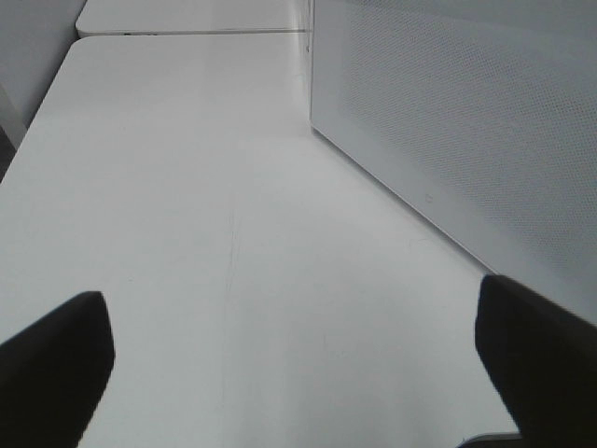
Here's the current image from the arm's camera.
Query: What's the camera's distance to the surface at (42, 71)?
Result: ~0.641 m
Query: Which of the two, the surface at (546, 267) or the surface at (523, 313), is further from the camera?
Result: the surface at (546, 267)
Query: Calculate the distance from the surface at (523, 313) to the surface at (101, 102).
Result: ~0.612 m
